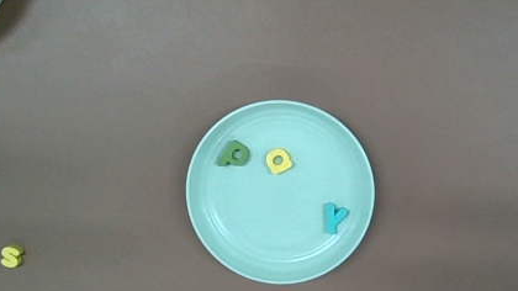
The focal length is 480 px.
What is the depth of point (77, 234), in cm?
54.3
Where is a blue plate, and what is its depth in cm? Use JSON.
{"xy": [278, 225], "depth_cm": 53.4}
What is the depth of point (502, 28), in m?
0.497
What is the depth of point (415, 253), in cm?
54.2
